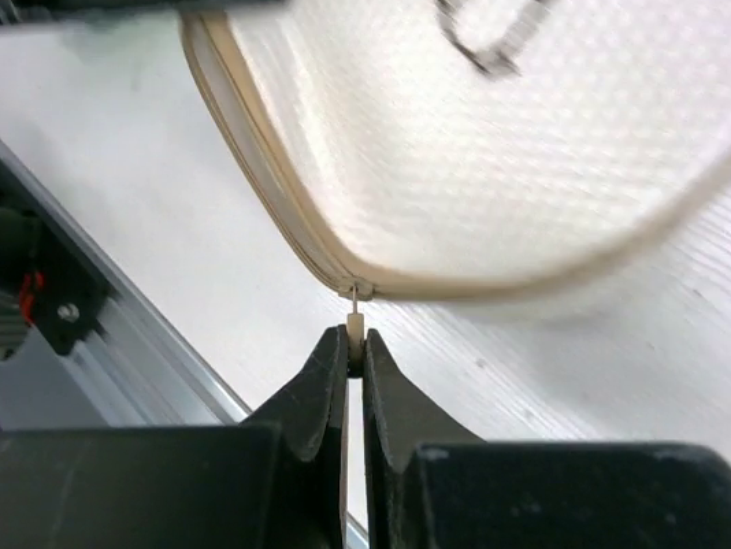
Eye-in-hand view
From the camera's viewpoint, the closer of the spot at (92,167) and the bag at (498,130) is the bag at (498,130).
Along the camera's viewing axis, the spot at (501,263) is 5 in out.
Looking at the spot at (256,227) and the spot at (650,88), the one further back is the spot at (256,227).
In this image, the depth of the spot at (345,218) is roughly 6 in.
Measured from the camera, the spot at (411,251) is 6 in away.
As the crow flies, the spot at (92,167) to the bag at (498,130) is 15 in.
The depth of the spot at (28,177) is 18 in.
